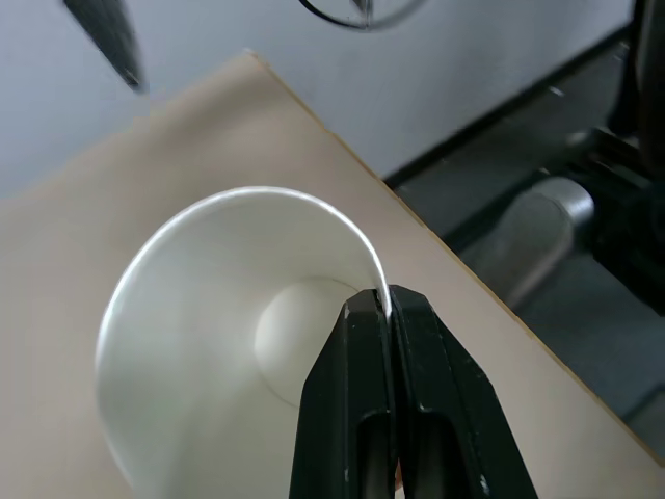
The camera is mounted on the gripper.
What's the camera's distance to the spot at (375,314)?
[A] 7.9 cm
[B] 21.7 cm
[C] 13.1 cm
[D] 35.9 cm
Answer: A
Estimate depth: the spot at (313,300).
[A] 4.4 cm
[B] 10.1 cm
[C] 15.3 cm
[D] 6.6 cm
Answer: C
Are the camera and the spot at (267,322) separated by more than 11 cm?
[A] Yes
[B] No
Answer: A
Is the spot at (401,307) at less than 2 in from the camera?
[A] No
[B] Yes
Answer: A
